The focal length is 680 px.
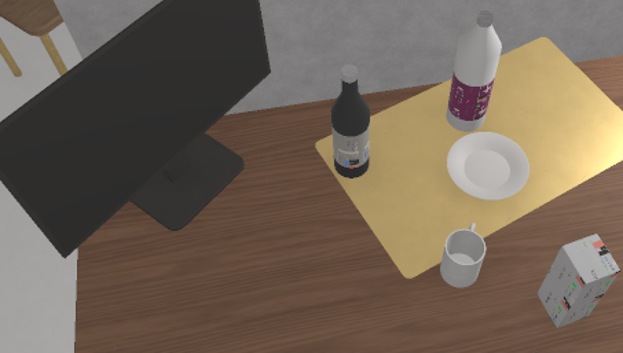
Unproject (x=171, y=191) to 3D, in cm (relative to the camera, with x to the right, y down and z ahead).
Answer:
(-29.2, 3.1, 147.0)

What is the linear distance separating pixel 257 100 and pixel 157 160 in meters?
0.630

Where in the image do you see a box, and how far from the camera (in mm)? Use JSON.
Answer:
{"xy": [578, 280], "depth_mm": 1110}

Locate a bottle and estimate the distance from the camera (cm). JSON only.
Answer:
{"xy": [351, 127], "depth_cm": 131.9}

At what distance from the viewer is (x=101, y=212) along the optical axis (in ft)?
4.345

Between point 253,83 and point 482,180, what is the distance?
1.766 feet

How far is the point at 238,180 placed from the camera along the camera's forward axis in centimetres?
148.7

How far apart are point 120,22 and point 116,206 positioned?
526 millimetres

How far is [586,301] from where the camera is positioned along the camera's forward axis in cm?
117.6

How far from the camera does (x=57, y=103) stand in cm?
109.6

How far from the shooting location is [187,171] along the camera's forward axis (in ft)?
4.911

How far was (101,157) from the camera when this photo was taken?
48.90 inches

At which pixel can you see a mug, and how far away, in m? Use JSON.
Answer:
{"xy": [465, 253], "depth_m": 1.344}

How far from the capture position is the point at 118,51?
1.139m

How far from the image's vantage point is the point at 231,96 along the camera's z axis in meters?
1.466

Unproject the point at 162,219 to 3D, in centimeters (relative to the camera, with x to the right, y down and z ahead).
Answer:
(-30.1, 8.7, 143.5)
